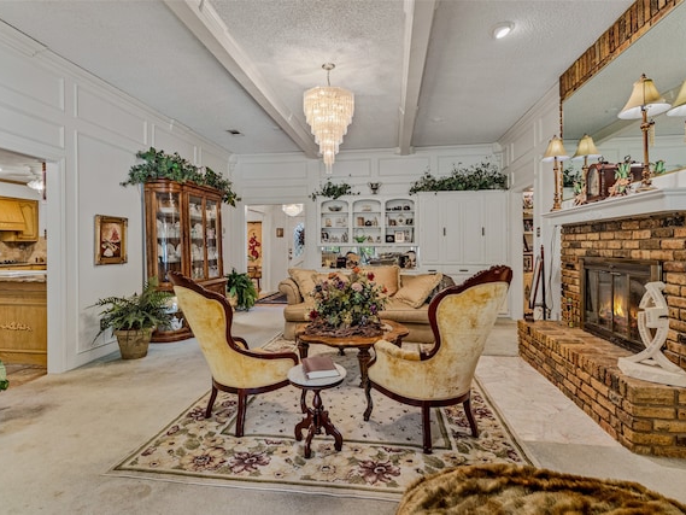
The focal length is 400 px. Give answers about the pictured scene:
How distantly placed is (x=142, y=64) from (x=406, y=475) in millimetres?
4034

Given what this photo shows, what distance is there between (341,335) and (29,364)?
3.30 meters

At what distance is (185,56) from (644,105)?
3632mm

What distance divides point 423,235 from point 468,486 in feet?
19.0

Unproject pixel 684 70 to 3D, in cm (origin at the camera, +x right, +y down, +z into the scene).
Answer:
(209, -115, 250)

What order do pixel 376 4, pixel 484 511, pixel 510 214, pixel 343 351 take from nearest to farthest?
pixel 484 511 → pixel 376 4 → pixel 343 351 → pixel 510 214

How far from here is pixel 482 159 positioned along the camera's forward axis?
6879 mm

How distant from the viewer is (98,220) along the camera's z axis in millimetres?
4127

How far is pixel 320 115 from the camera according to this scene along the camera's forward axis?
3.83 m

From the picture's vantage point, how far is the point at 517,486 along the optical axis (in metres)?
1.12

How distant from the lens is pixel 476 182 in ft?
21.7

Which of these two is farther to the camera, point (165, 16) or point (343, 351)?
point (343, 351)

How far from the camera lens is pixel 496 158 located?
682 cm

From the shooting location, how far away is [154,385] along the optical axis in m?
3.35

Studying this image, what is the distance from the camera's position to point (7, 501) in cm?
181

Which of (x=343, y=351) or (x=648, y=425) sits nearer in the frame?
(x=648, y=425)

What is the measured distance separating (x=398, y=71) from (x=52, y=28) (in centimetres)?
298

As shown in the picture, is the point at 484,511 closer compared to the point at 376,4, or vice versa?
the point at 484,511

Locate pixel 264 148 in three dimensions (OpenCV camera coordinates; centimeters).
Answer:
(-141, -194, 705)

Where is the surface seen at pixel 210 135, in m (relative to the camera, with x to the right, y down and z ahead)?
(-2.09, -1.91, 6.16)

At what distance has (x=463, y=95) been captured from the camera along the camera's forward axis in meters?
4.63

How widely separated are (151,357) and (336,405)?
236 cm

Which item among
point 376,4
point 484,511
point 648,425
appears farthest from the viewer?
point 376,4
